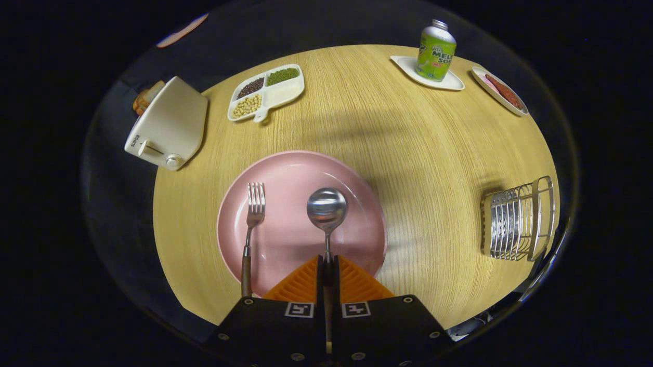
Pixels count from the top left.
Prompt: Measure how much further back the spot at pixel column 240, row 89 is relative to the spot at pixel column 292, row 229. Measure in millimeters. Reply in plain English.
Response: From the camera, the spot at pixel column 240, row 89 is more distant than the spot at pixel column 292, row 229 by 100mm.

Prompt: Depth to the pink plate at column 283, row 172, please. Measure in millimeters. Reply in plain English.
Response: Judging by eye, the pink plate at column 283, row 172 is 216mm from the camera.

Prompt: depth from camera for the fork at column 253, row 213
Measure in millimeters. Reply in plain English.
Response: The fork at column 253, row 213 sits 210mm from the camera.

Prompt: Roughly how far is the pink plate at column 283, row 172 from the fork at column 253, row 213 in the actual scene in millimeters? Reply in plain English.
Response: The direct distance between the pink plate at column 283, row 172 and the fork at column 253, row 213 works out to 75mm.

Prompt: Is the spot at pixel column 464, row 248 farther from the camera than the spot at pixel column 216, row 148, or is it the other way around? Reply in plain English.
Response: Looking at the spot at pixel column 464, row 248 and the spot at pixel column 216, row 148, the one further back is the spot at pixel column 216, row 148.

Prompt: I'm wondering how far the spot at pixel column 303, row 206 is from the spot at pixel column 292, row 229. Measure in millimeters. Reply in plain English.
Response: Straight-line distance, the spot at pixel column 292, row 229 to the spot at pixel column 303, row 206: 36mm.

